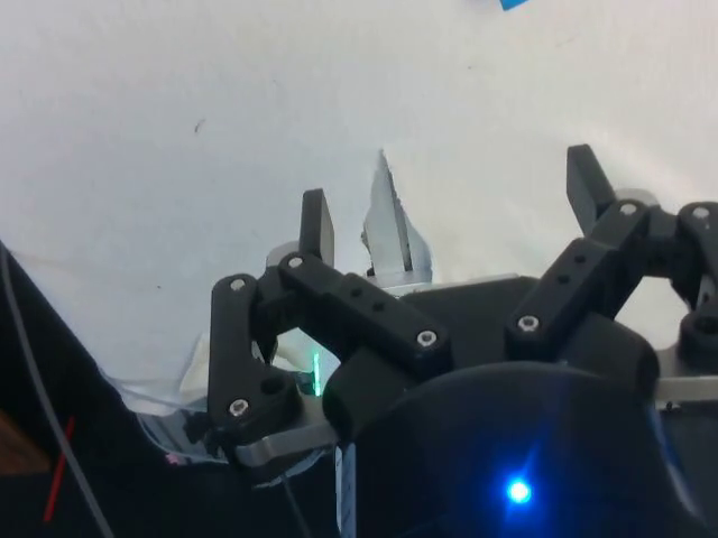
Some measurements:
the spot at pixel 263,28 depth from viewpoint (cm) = 50.9
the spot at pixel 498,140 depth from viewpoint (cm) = 59.1
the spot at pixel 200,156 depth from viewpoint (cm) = 59.4
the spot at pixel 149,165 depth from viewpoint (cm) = 59.9
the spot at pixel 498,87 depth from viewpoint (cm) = 55.3
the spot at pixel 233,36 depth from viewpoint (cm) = 51.3
